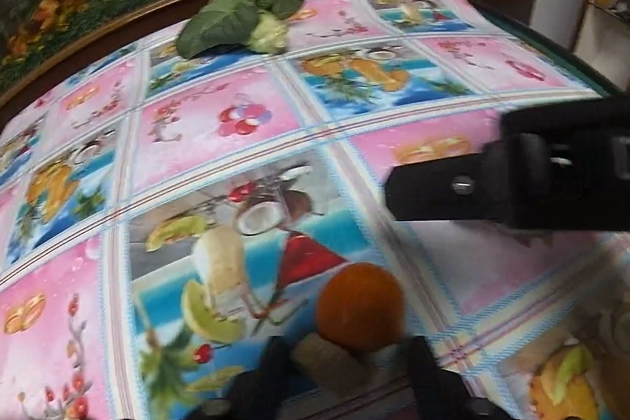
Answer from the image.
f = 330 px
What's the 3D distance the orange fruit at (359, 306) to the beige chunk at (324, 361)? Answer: 2.1 cm.
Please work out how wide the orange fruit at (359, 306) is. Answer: 2.9 cm.
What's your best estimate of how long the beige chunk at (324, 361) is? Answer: 2.5 cm.
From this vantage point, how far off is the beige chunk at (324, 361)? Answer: 10.4 cm.
